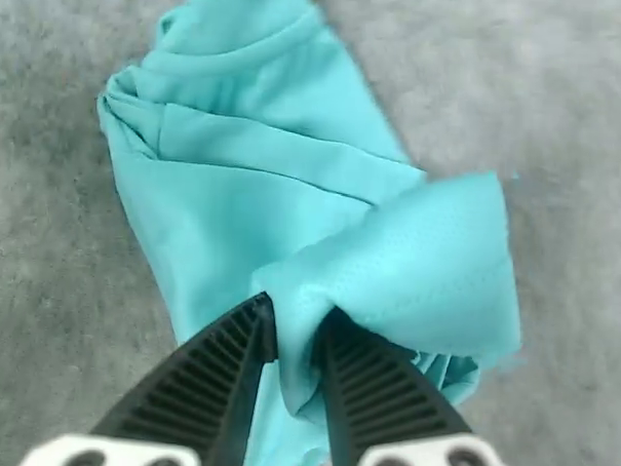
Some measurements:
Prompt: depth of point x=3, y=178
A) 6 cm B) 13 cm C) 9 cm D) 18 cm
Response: D) 18 cm

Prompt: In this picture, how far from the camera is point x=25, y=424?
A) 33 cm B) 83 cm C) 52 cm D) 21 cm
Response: D) 21 cm

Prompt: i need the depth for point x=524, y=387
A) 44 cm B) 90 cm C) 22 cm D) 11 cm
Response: C) 22 cm

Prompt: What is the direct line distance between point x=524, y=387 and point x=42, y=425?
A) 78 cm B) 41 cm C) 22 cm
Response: C) 22 cm

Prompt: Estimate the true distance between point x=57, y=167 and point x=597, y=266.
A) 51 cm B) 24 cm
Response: B) 24 cm

